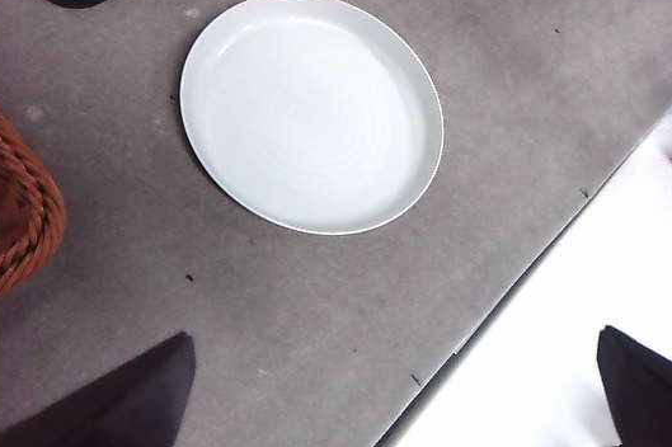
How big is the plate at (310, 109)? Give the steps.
True size ≈ 18.8 cm
Edge pixels: (216, 18), (407, 208)
Size in the image = √((407 - 216)² + (208 - 18)²) = 269 px
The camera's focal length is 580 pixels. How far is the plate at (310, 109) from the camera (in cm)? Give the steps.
Distance = focal length × true size / size in the image = 580 × 18.8 / 269 = 40.5 cm
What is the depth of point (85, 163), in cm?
35.3
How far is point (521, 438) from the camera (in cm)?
39.7
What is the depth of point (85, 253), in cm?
33.7
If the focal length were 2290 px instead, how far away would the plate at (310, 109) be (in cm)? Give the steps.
Distance = focal length × true size / size in the image = 2290 × 18.8 / 269 = 160.0 cm
